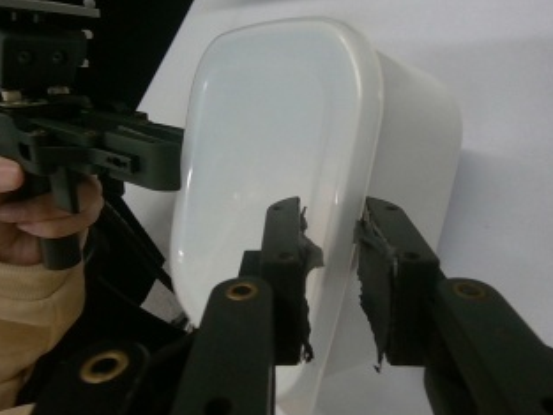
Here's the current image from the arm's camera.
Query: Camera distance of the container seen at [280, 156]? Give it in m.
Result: 0.134m from the camera.
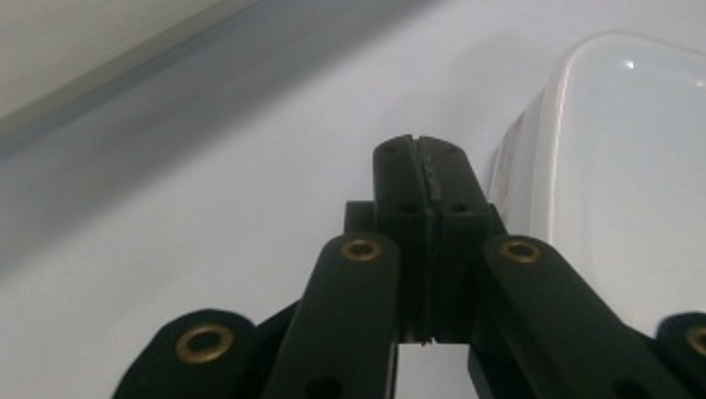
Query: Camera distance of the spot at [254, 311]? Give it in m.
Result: 0.173m from the camera.
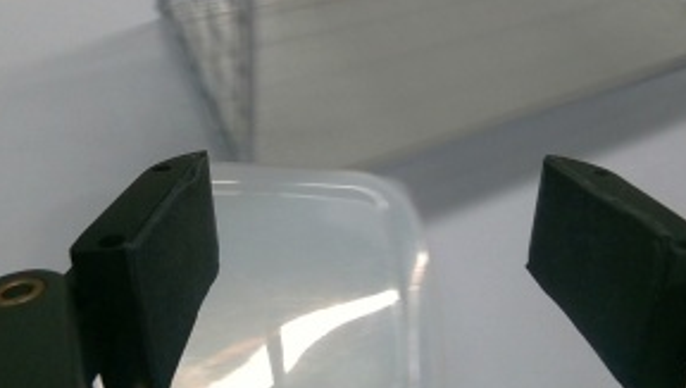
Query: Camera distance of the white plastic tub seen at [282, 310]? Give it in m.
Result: 0.247m from the camera.
